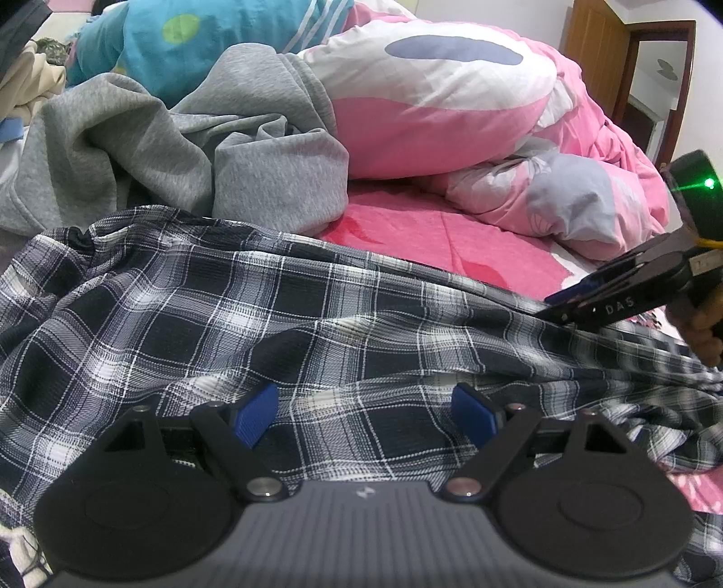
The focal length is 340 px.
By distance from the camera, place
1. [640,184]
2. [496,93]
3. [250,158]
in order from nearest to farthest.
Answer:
[250,158], [496,93], [640,184]

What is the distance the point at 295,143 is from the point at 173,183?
0.334 ft

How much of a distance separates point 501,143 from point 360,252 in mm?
265

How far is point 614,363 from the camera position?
198mm

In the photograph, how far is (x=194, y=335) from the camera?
158 millimetres

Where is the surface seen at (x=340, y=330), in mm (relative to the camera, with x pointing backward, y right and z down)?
(-189, -13, 12)

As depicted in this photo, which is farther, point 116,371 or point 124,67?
point 124,67

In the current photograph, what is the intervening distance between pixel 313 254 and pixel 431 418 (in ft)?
0.472

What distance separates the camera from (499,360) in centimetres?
18.6

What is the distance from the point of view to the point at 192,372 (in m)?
0.142

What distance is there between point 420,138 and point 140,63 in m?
0.362

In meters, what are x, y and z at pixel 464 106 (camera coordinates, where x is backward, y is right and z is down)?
(-0.315, 0.111, -0.226)

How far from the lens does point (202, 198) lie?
0.229m

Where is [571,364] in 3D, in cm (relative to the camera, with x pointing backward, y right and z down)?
(-19.0, 13.6, 3.6)

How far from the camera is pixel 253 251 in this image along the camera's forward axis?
22.2cm

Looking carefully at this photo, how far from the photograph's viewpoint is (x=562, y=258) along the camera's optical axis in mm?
378

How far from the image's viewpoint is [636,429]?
0.154m

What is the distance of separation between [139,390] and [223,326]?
58 mm

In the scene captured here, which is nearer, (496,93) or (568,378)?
(568,378)

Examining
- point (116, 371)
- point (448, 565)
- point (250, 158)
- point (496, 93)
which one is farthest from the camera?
point (496, 93)

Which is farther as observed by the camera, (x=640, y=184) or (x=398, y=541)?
(x=640, y=184)

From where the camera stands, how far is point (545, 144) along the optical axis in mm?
393

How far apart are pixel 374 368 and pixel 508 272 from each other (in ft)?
0.693
